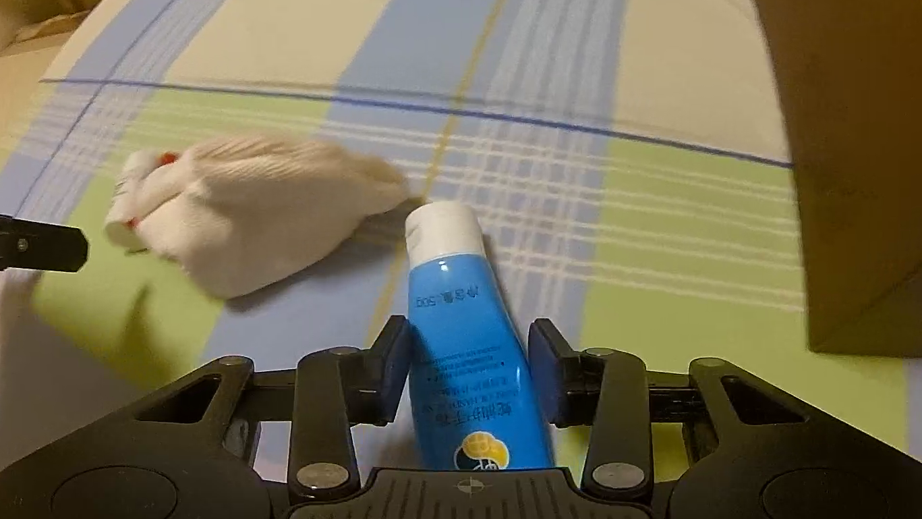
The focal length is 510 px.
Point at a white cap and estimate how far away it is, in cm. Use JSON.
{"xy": [438, 227], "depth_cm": 15.9}
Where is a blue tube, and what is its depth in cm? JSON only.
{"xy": [472, 395], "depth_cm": 12.6}
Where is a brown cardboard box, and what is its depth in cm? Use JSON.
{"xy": [900, 173], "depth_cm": 11.0}
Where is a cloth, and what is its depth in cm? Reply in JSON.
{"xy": [243, 212], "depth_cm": 16.7}
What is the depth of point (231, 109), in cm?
26.7
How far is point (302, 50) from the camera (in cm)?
28.7
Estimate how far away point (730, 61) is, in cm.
24.5
